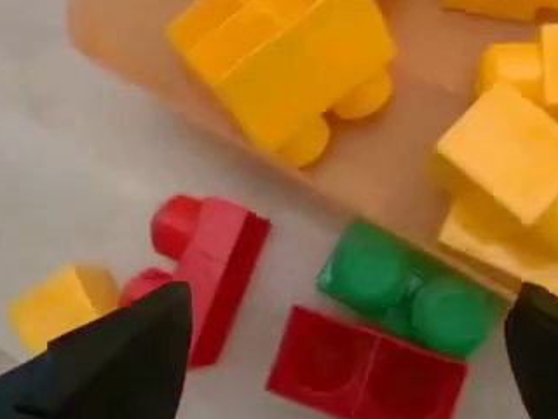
- Horizontally in the camera view, the space between the yellow block at pixel column 63, row 304 and the red block at pixel column 368, row 377 lies on which side of the red block at pixel column 368, row 377, left or right?
= left
- If this image had been mistakenly mirrored left-to-right, on which side of the green block at pixel column 412, row 290 would the yellow block at pixel column 63, row 304 appear, right or left?
= right
- Printing this photo line by line beginning at the top, would the green block at pixel column 412, row 290 start printing earlier than the red block at pixel column 368, row 377?
= yes
